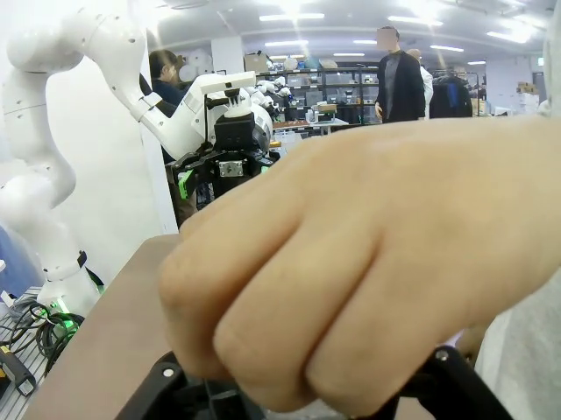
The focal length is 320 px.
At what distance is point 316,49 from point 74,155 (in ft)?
16.540

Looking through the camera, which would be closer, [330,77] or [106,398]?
[106,398]

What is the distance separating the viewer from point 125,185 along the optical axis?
1.692 m

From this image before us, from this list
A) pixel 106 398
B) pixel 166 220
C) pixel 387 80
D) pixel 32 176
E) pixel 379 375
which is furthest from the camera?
pixel 387 80

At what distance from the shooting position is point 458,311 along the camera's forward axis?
0.072 m

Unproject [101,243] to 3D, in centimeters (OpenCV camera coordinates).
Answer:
(-109.3, 14.9, 182.9)

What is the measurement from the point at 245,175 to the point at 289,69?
18.349 feet

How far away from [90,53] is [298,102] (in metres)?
5.564

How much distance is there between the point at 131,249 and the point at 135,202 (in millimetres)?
323

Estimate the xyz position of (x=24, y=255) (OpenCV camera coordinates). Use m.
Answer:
(-1.931, 0.278, 1.945)

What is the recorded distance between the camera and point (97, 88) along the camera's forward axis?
1.467 metres

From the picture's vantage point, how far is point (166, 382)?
86 mm

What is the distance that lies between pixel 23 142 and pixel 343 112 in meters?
5.856

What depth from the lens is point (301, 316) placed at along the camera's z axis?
0.075 m

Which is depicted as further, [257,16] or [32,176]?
[257,16]

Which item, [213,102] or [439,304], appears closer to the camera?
[439,304]

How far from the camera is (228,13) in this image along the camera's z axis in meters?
4.216

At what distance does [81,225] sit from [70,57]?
1545 millimetres

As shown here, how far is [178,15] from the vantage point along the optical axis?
3950 millimetres

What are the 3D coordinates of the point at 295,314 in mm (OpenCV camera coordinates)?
(5, 23, 75)

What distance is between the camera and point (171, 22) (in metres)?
4.141

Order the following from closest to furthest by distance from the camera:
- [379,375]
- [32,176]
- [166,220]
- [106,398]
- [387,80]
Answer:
[379,375] < [106,398] < [32,176] < [166,220] < [387,80]

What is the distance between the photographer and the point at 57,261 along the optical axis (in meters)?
0.625
